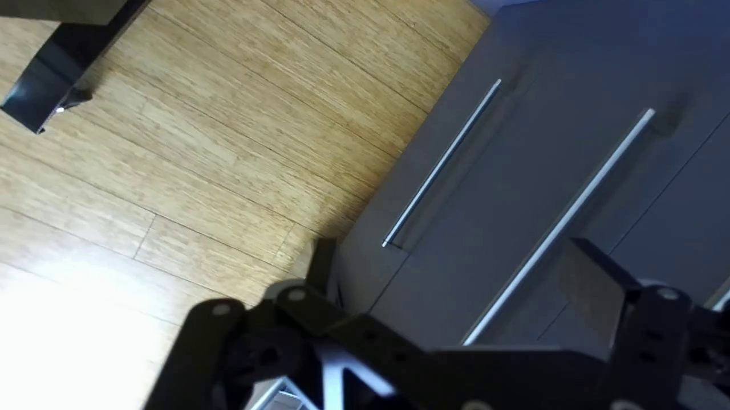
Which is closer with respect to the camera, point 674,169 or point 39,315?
point 674,169

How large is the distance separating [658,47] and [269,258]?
3.007 ft

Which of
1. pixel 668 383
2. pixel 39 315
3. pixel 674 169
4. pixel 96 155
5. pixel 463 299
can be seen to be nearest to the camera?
pixel 668 383

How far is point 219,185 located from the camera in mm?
1003

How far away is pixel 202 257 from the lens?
1063 mm

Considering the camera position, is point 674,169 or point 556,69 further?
point 556,69

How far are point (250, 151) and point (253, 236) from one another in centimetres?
22.2

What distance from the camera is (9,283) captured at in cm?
99.5

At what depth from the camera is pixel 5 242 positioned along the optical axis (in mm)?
959

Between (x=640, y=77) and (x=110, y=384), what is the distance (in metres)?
1.37

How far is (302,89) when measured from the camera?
3.140 ft

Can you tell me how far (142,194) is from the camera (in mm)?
977

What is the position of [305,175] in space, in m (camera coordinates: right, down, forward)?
(-0.153, -0.079, 1.033)

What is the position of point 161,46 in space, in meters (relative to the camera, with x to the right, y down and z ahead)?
(-0.430, -0.335, 0.873)

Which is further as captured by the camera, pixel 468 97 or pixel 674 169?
pixel 468 97

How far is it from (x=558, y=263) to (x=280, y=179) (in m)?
0.74

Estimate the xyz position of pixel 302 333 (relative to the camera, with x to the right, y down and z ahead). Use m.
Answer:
(-0.016, 0.032, 0.105)

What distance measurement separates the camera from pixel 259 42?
2.970 feet

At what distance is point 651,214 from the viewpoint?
0.37 metres

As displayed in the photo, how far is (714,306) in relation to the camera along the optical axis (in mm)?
295

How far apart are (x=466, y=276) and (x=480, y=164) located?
0.19 m

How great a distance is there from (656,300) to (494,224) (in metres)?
0.44

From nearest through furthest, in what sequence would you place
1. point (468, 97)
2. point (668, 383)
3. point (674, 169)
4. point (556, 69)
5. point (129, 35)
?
point (668, 383) → point (674, 169) → point (556, 69) → point (468, 97) → point (129, 35)
